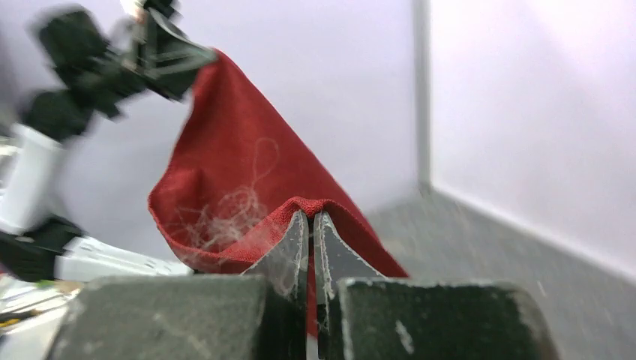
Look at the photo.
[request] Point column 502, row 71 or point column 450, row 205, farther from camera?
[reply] For point column 502, row 71 versus point column 450, row 205, the deeper object is point column 450, row 205.
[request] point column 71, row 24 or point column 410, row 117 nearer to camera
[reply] Checking point column 71, row 24 against point column 410, row 117, the one with less depth is point column 71, row 24.
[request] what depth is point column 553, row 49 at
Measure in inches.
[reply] The camera is separated from point column 553, row 49 by 26.0 inches.
